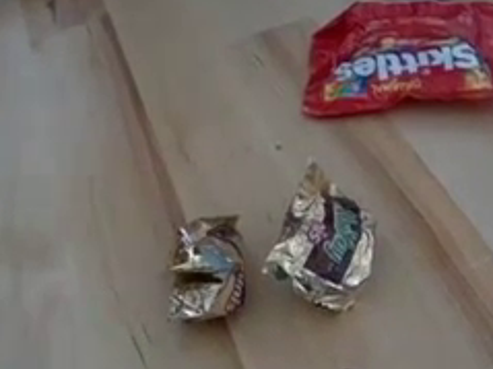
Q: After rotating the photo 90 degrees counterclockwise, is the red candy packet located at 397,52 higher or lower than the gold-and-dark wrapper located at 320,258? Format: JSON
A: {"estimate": "higher"}
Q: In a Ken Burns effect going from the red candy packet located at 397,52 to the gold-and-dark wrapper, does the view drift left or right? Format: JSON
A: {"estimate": "left"}
